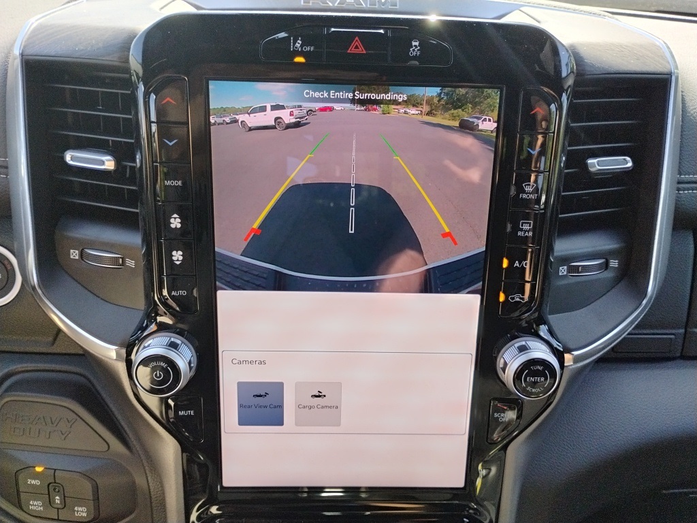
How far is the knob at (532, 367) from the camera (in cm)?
34.8
